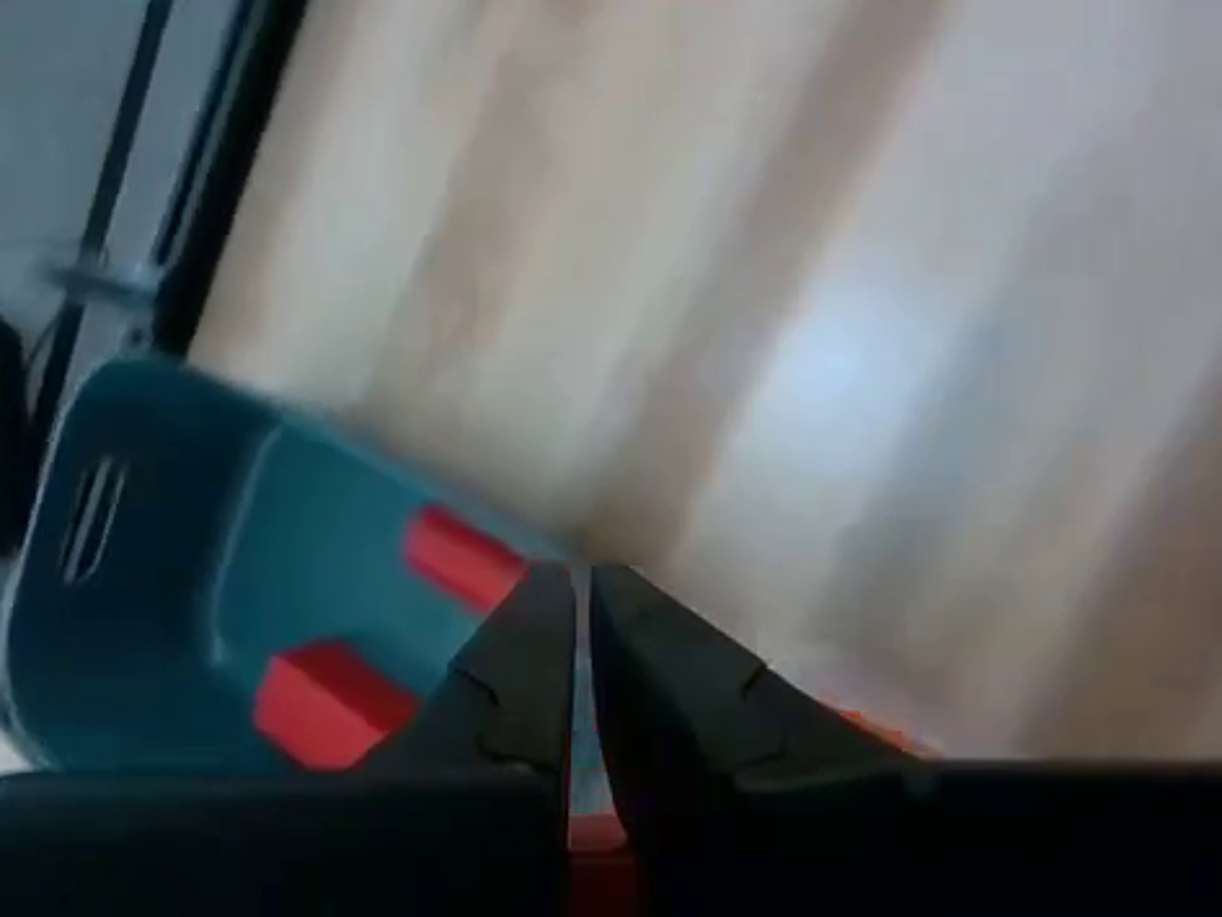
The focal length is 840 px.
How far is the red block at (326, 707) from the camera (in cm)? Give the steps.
Real size ≈ 3.9 cm
Edge pixels: (290, 755), (361, 663)
Size in pixels = √((361 - 290)² + (755 - 663)²) = 116 px
Distance from the camera = focal length · real size / size in pixels = 840 · 3.9 / 116 = 28.2 cm
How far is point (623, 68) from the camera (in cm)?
26.6
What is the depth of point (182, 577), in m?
0.344
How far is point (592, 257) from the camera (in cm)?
27.2
